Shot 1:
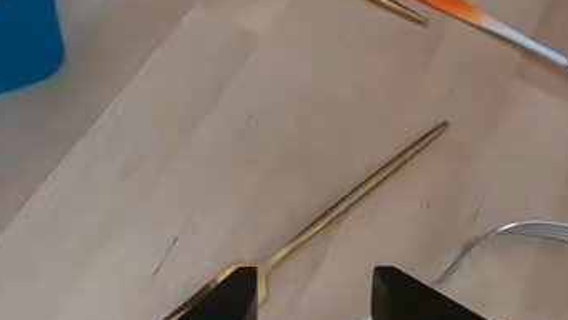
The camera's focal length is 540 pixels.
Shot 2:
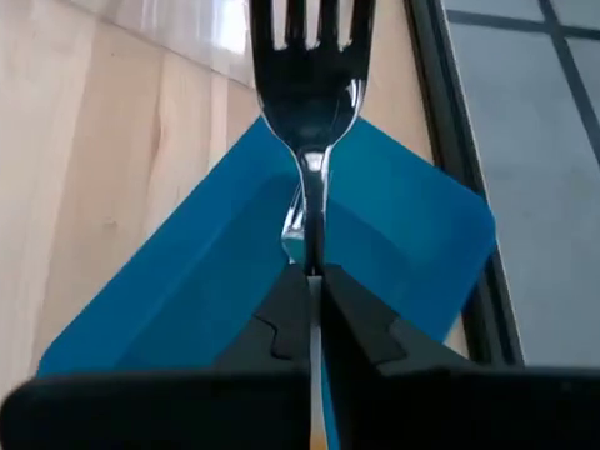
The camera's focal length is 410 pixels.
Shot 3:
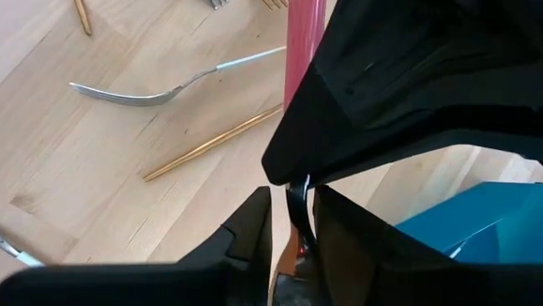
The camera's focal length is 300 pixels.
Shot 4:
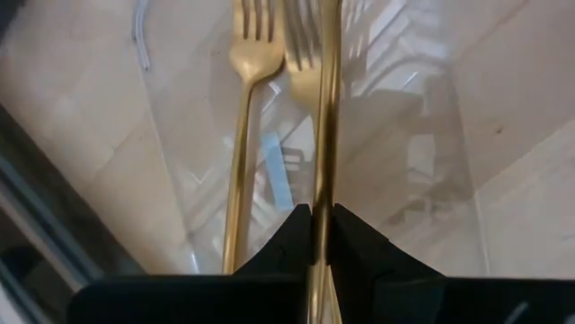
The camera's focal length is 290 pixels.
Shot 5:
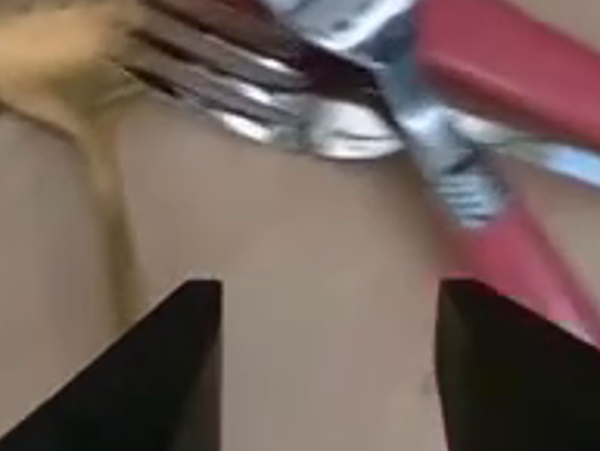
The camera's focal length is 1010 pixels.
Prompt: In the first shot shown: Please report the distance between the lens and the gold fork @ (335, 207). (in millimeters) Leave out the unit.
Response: 274

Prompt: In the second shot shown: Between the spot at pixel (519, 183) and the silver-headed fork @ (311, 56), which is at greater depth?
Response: spot at pixel (519, 183)

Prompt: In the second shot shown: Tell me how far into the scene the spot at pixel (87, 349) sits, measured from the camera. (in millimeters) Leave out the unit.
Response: 156

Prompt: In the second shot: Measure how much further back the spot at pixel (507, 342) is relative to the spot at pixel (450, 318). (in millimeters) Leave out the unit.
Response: 42

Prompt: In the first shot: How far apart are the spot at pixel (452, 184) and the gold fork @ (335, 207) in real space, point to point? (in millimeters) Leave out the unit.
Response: 66

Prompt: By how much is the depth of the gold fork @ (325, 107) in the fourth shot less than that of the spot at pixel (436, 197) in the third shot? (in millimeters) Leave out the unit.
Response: 198

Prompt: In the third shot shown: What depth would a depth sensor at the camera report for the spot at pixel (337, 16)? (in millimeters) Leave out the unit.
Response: 84

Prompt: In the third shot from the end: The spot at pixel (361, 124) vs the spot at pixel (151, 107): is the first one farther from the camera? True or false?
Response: False

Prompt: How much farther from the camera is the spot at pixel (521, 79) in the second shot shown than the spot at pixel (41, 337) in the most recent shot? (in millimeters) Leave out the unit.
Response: 1435

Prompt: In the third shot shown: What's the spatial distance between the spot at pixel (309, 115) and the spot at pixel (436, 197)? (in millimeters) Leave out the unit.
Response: 294

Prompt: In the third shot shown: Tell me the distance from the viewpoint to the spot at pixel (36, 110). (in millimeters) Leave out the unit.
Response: 187

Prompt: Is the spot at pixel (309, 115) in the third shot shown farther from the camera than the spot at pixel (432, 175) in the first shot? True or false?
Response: False

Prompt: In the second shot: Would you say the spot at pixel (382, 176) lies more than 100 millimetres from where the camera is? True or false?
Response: True

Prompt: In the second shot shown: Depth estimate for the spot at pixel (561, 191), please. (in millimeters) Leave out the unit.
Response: 1420

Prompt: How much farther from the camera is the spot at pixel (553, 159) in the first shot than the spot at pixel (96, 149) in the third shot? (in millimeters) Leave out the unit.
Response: 102

